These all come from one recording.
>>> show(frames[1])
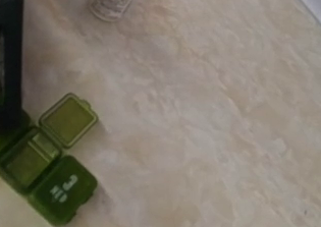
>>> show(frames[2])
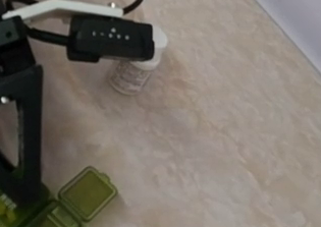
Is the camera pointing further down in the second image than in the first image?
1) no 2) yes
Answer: 1
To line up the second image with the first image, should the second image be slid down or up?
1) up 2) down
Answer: 1
